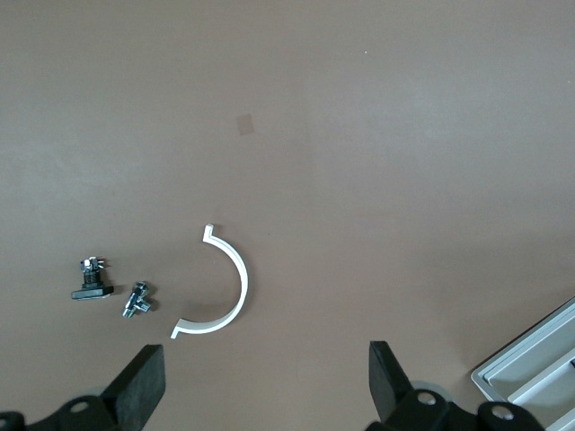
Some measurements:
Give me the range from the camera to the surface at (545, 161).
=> It's roughly 553 mm from the lens.
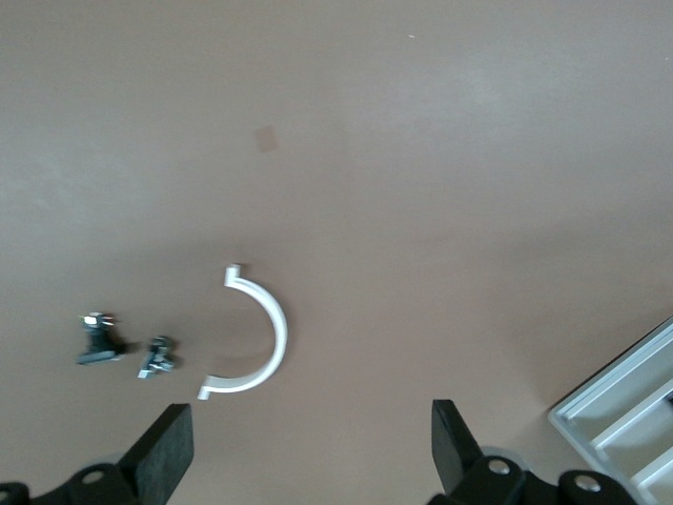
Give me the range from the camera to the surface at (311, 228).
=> It's roughly 535 mm from the lens.
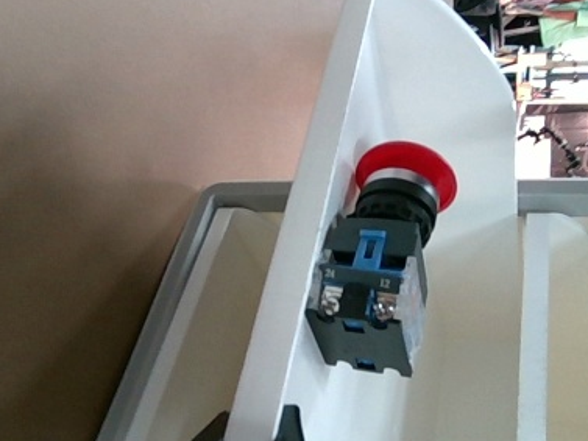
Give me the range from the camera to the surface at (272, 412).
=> It's roughly 140 mm from the lens.
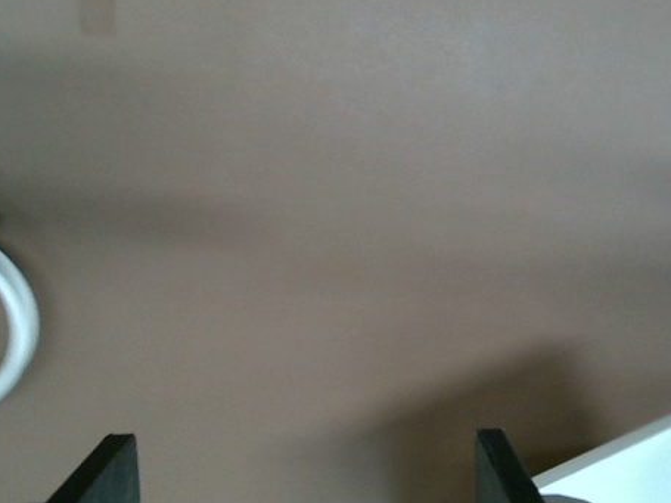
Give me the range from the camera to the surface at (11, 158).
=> It's roughly 410 mm from the lens.
